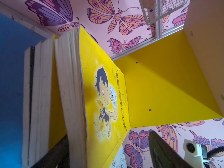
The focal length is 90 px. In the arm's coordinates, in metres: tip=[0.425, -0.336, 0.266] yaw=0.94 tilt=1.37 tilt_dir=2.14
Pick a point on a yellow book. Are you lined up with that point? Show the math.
Yellow book: pixel (106, 94)
Going straight down, the gripper lands at: (102, 138)
Offset right in the picture: about 0.004 m
Offset up in the picture: about 0.051 m
Picture right, in the arm's axes = (cos(yaw), sin(yaw)) = (cos(0.94), sin(0.94)) = (0.590, 0.808)
Picture up, in the arm's axes = (-sin(yaw), cos(yaw)) = (-0.808, 0.590)
Move = offset right * picture right + offset up * picture up = 0.004 * (0.590, 0.808) + 0.051 * (-0.808, 0.590) = (-0.039, 0.033) m
New position = tip + move = (0.425, -0.336) + (-0.039, 0.033) = (0.386, -0.303) m
Distance to move = sqrt((-0.039)^2 + 0.033^2) = 0.051 m
Lined up (within 0.02 m)? 0.051 >= 0.02, so no
